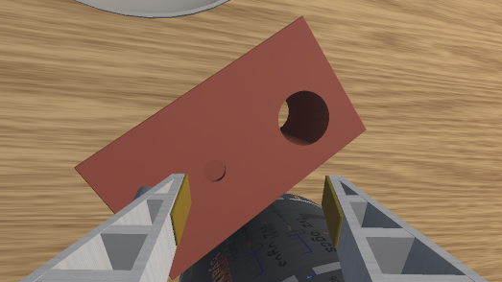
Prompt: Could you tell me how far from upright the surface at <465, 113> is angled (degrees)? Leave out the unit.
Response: 90

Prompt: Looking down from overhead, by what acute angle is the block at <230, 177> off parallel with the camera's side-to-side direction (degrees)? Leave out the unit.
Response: 34

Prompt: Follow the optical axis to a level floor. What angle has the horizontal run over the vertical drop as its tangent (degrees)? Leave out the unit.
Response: 17

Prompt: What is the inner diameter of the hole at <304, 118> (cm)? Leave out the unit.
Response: 3.1

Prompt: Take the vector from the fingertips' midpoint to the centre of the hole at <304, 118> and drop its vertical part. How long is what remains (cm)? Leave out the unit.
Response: 4.5

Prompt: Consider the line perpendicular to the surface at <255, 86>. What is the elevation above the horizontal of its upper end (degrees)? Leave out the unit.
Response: 90

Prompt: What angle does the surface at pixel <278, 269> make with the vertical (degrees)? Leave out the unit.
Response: 0

